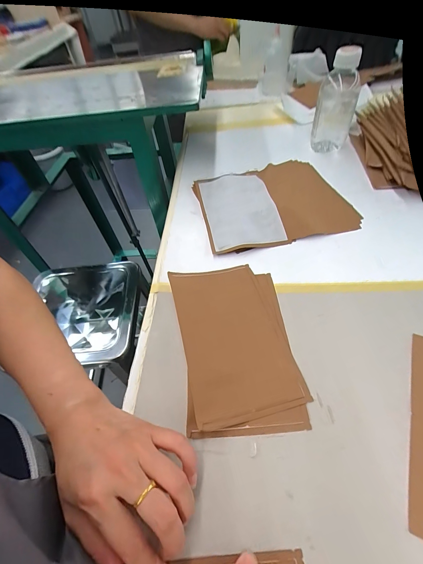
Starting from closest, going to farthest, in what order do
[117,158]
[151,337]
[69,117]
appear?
[151,337], [69,117], [117,158]

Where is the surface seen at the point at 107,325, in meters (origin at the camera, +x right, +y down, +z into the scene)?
(-0.236, 0.100, 0.619)

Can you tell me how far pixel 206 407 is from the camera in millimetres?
259

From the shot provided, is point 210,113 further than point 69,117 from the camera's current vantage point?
Yes

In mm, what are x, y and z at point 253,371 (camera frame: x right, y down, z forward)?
(43, 91, 278)

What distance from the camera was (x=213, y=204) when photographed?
1.478 ft

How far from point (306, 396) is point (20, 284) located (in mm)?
324

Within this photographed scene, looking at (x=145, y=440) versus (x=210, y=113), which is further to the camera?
(x=210, y=113)

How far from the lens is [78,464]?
20.6 centimetres

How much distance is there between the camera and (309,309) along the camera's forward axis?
1.082 feet

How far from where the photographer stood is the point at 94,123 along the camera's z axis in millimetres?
467

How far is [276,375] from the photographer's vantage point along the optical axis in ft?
0.91

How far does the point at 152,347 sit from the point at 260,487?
0.556ft

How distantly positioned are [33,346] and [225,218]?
30.2cm

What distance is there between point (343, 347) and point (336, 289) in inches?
3.08

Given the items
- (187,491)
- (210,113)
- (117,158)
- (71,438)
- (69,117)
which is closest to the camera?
(187,491)

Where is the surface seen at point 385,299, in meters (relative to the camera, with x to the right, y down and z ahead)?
(0.210, 0.020, 0.328)

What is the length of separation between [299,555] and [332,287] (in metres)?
0.26

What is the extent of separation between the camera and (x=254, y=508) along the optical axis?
21.9 cm

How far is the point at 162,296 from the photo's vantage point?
1.166 feet

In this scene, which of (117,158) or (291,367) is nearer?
(291,367)

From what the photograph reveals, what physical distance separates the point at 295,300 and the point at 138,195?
2.944ft

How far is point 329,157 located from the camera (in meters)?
0.56
